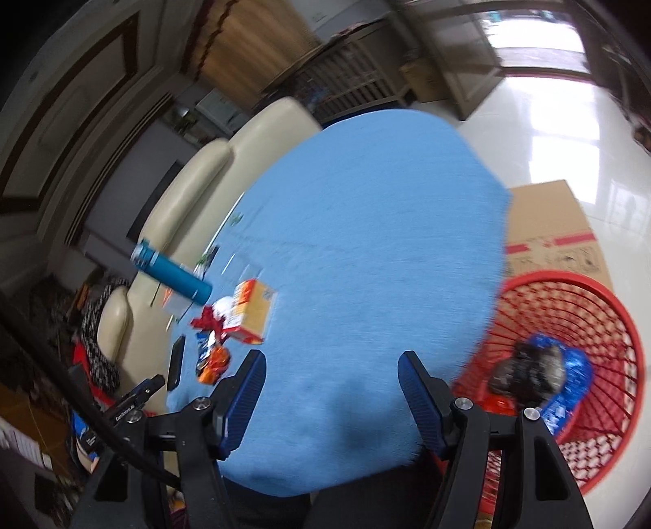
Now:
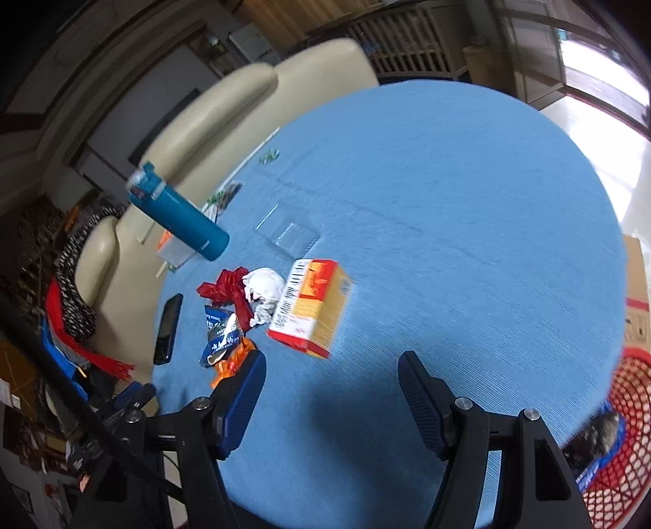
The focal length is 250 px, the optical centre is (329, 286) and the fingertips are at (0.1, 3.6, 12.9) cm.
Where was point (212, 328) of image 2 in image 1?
[200, 346]
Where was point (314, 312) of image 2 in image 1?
[243, 309]
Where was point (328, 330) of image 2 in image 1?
[258, 322]
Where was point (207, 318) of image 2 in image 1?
[198, 341]
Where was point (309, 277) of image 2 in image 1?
[242, 292]
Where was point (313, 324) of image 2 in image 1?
[242, 316]
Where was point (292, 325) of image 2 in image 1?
[233, 321]
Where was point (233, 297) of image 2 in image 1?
[212, 322]
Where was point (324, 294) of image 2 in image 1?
[250, 298]
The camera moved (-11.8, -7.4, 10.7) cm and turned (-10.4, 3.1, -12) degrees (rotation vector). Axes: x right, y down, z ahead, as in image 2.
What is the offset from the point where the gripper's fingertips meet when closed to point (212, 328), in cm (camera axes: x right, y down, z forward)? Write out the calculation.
In image 1: (200, 346)
Lens distortion: large, but it mostly cancels out here
With the camera's turn undone = (200, 346) rotated by (10.4, -3.1, 12) degrees = (180, 271)
Parallax in y = 271 - 328 = -57 px
Pixels from centre = 271 - 286 = -15 px
Depth = (focal length * move down - pixels from centre * move ahead) / parallax = (250 * (-7.4) - (-15) * 10.7) / (-57) = (-1850 - (-160.5)) / (-57) = -1689.5 / (-57) = 29.6 cm
Right of the camera ≈ -15.2 cm
Down from the camera ≈ 5.4 cm
From the fingertips = (right, down, depth) - fingertips = (-15.2, 5.4, 29.6) - (0.1, 3.6, 12.9) = (-15.3, 1.8, 16.7) cm
Would closing now pinch that exact spot? no
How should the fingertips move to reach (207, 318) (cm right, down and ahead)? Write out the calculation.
In image 1: (198, 341)
Lens distortion: large, but it mostly cancels out here
With the camera's turn undone = (198, 341) rotated by (10.4, -3.1, 12) degrees = (178, 266)
Parallax in y = 266 - 318 = -52 px
Pixels from centre = 266 - 286 = -20 px
Depth = (focal length * move down - pixels from centre * move ahead) / parallax = (250 * (-7.4) - (-20) * 10.7) / (-52) = (-1850 - (-214)) / (-52) = -1636 / (-52) = 31.5 cm
Right of the camera ≈ -16.8 cm
Down from the camera ≈ 4.3 cm
From the fingertips = (right, down, depth) - fingertips = (-16.8, 4.3, 31.5) - (0.1, 3.6, 12.9) = (-16.9, 0.7, 18.6) cm
Would closing now pinch that exact spot? no
